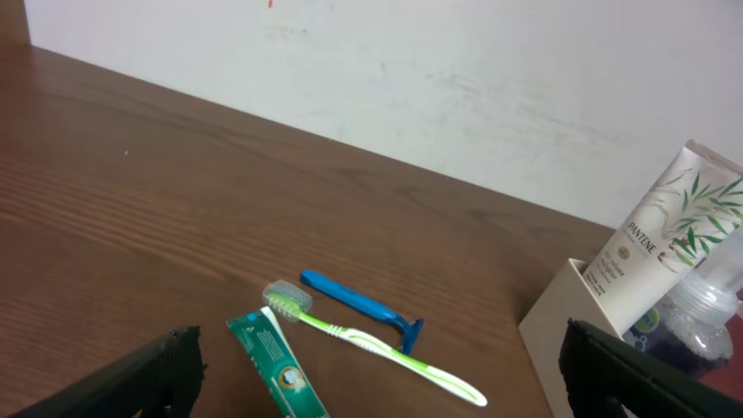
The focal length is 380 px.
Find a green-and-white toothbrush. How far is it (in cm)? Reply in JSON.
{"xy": [280, 302], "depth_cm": 29.6}
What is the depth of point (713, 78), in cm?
52.1
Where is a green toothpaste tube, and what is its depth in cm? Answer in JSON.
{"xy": [257, 330], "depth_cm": 27.0}
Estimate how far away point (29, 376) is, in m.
0.214
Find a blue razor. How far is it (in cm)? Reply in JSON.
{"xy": [316, 280], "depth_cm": 32.9}
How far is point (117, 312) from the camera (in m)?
0.260
